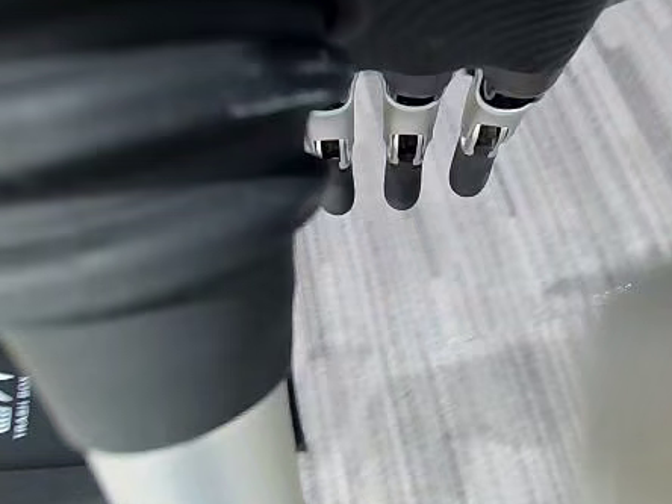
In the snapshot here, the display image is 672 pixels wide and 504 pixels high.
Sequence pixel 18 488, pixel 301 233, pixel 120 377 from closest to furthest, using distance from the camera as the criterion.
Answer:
pixel 120 377
pixel 18 488
pixel 301 233

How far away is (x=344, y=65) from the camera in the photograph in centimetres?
6.0

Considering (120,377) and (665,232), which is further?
(665,232)

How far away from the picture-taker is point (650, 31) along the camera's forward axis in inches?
21.52

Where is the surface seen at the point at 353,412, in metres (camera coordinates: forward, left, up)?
(0.590, -0.023, -0.203)

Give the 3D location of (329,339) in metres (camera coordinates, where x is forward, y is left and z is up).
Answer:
(0.631, 0.009, -0.119)

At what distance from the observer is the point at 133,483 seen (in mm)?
57

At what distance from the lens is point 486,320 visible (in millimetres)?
547

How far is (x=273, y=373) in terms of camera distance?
0.206 ft

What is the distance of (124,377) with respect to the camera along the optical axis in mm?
52

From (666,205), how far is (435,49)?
1.839 feet

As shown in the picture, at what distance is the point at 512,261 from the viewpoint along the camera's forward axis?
0.552m

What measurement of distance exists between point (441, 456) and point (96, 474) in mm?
398

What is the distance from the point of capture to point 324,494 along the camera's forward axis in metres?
0.580

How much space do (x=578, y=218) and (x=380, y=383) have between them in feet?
1.048

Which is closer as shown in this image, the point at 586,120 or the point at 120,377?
the point at 120,377

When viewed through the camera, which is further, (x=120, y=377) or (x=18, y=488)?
(x=18, y=488)

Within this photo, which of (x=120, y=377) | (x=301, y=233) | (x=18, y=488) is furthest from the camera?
(x=301, y=233)

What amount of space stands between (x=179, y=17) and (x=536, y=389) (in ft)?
1.806

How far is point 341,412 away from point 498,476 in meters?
0.200

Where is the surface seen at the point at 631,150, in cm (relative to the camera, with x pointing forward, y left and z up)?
(52.2, -36.0, 12.3)

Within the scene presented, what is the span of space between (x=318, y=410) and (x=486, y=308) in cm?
25.5

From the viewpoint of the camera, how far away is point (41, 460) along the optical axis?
51.2 cm
